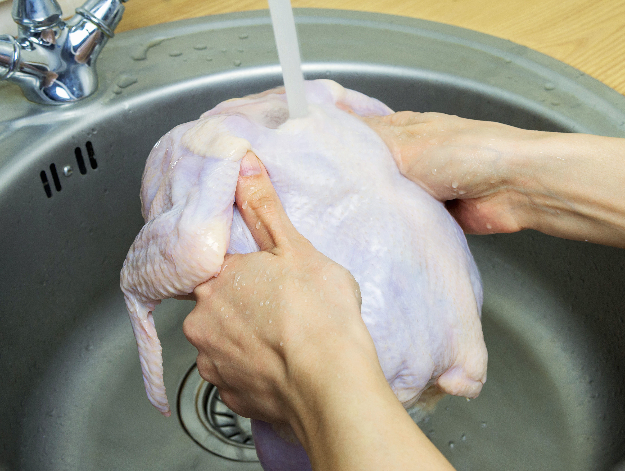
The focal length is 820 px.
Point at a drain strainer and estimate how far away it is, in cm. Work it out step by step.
Location: (214, 420)
Edges: (181, 383), (247, 459)
Span in the image = sqrt((247 - 181)^2 + (459 - 383)^2) = 101 px
Real span: about 8.0 cm
Distance from the camera = focal length * real span / span in the image = 820 * 8.0 / 101 = 65.0 cm
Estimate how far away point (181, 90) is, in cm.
65.6
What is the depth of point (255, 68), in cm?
67.1
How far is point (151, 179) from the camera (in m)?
0.525
